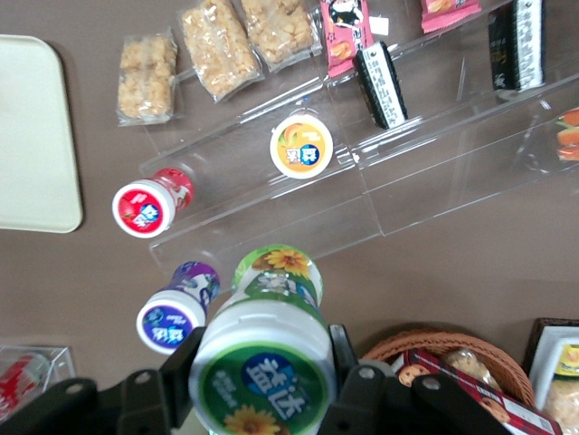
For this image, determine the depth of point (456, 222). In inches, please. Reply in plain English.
Roughly 19.2 inches.

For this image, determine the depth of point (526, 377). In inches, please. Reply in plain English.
Roughly 19.7 inches.

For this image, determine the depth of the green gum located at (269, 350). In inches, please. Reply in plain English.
Roughly 4.5 inches.

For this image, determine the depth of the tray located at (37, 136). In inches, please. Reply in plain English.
Roughly 19.2 inches.

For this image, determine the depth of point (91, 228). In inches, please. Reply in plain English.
Roughly 20.8 inches.

